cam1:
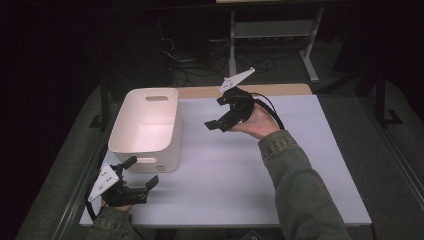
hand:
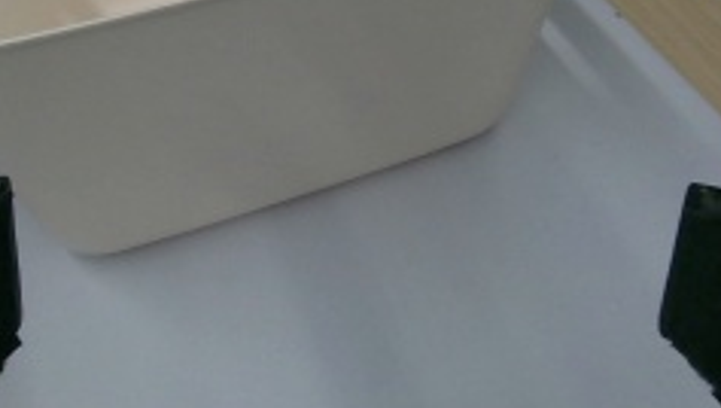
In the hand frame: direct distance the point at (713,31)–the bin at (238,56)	14 inches
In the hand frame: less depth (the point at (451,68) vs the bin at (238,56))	the bin at (238,56)
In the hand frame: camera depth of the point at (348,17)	9 inches
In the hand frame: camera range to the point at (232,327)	11 inches
